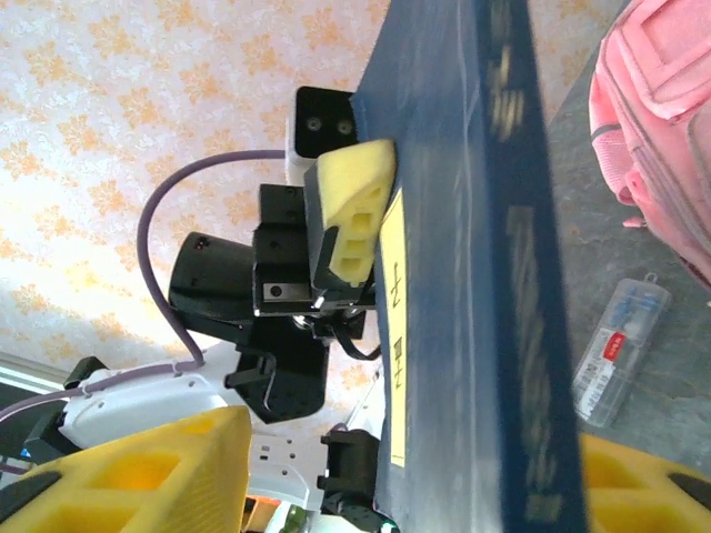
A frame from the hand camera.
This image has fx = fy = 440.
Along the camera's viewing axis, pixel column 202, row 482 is 6.6cm out.
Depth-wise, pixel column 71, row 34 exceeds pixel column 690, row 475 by 51.0cm.
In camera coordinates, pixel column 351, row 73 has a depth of 63.0cm.
